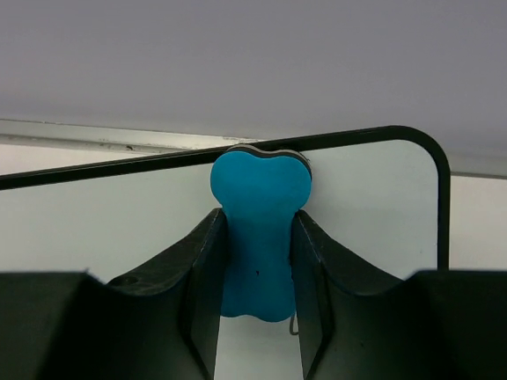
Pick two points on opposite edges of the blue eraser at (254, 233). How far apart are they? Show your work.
Real size ≈ 6.5 cm
Opposite edges: (245, 314), (264, 151)
Apparent size = √((264 − 245)² + (314 − 151)²) = 164 px
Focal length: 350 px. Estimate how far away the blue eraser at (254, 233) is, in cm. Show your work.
Depth = focal length × real size / apparent size = 350 × 6.5 / 164 = 13.9 cm
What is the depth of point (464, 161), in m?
0.374
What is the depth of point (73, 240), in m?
0.175
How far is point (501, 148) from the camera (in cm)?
37.4
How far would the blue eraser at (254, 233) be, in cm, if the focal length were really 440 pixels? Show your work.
Depth = focal length × real size / apparent size = 440 × 6.5 / 164 = 17.4 cm
